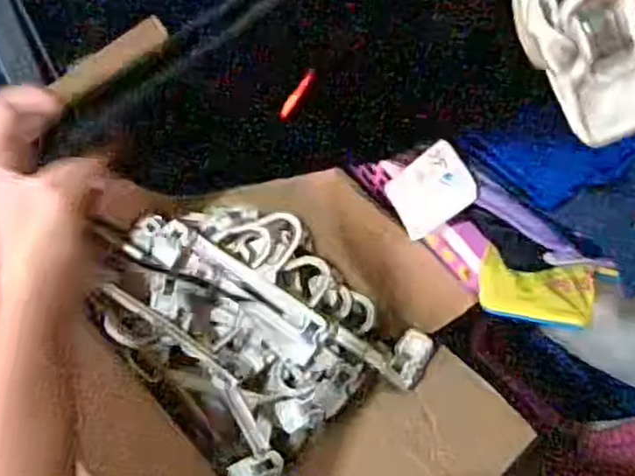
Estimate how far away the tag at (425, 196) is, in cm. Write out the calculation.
Endpoints: (397, 215), (465, 165)
True size ≈ 6.6 cm
Apparent size = √((465 − 397)² + (215 − 165)²) = 84 px
Focal length ≈ 690 px
Distance from the camera = focal length × true size / apparent size = 690 × 6.6 / 84 = 54.2 cm
